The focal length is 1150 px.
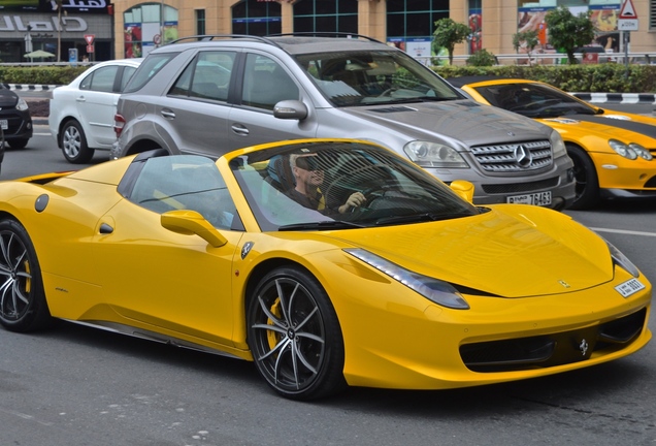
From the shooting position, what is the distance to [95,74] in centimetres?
1711

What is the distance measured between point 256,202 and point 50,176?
2075 millimetres

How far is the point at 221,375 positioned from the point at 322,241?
1.01 metres

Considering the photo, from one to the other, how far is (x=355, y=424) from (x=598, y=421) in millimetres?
1014

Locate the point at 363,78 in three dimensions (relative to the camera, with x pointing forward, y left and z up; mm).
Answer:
(10023, -309, 1250)

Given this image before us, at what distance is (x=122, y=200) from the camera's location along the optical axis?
6.33 m

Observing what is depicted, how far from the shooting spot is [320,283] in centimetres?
510

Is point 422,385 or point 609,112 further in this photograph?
point 609,112

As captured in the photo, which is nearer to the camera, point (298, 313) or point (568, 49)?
point (298, 313)

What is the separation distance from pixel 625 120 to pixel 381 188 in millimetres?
6881

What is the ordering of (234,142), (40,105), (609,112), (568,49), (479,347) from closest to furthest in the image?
(479,347), (234,142), (609,112), (40,105), (568,49)

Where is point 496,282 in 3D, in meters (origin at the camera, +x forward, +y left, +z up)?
(5.05, -0.74, -0.26)

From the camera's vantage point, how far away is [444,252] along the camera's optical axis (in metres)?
5.29

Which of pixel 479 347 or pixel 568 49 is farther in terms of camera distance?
pixel 568 49

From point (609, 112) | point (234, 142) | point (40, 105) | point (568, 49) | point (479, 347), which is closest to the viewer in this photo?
point (479, 347)

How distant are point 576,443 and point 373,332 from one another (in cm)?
95

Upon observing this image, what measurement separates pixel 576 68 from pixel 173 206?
25.4m

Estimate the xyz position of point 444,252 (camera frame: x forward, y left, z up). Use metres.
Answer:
(5.29, -0.53, -0.13)

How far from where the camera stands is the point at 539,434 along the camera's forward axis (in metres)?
4.65

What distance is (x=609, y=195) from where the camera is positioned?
37.9 feet

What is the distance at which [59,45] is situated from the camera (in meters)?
74.6

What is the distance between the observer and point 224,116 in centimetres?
1004

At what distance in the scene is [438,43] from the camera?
40.3 m
